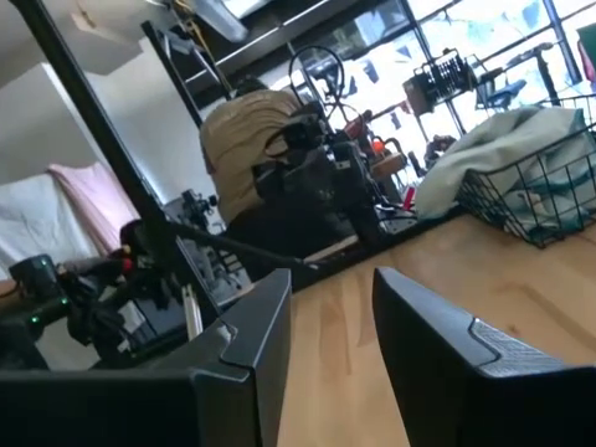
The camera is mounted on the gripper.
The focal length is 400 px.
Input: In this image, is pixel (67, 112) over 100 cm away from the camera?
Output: yes
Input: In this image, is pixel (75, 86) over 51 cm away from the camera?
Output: yes
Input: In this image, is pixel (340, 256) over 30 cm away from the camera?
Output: yes
